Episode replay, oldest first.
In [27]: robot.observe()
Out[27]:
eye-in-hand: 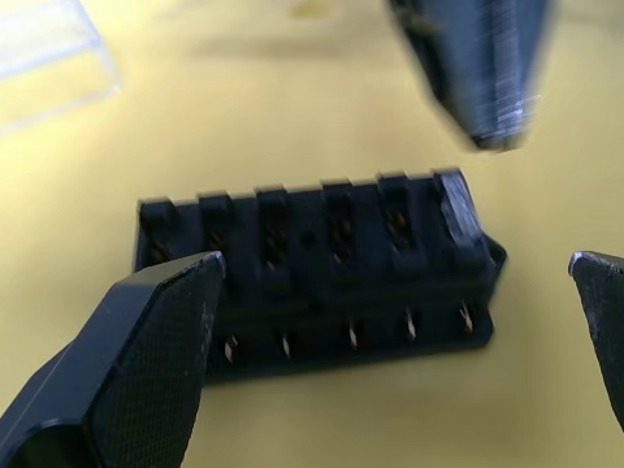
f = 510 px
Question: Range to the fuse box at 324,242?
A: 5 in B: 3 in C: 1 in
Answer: A

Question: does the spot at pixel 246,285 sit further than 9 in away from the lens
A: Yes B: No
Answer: B

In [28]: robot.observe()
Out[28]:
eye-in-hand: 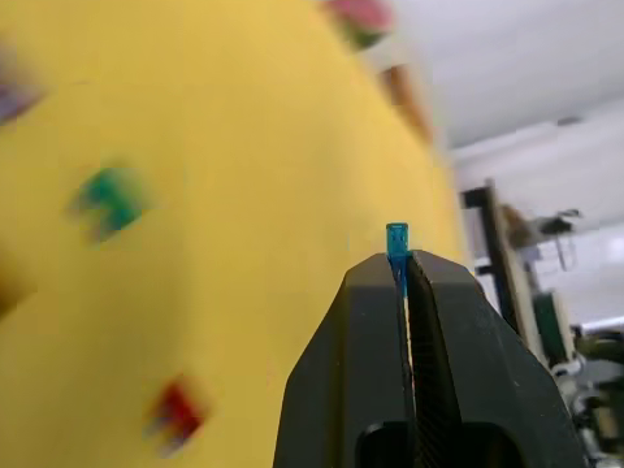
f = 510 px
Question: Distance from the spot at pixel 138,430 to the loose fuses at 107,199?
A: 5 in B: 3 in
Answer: B

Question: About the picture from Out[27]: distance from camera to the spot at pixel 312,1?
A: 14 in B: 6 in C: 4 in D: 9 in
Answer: D

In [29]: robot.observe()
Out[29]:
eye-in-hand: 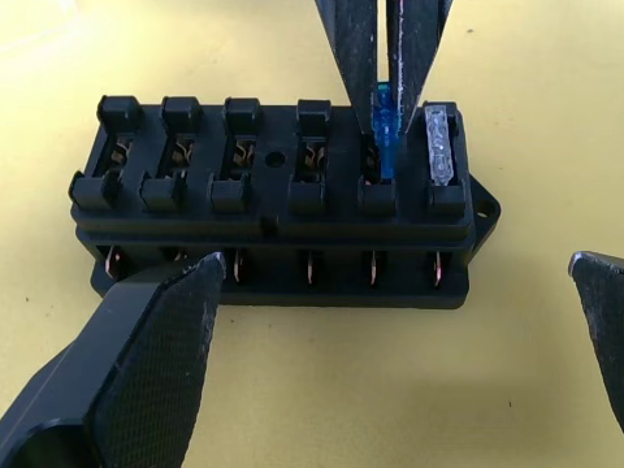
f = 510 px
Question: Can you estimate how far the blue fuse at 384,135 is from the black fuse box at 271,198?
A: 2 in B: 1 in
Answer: B

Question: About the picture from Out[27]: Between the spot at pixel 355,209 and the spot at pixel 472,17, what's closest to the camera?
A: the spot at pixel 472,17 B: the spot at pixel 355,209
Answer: A

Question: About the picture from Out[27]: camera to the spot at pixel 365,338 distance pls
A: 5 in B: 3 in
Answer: A

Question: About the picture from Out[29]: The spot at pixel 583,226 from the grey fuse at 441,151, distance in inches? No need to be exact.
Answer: 2 in

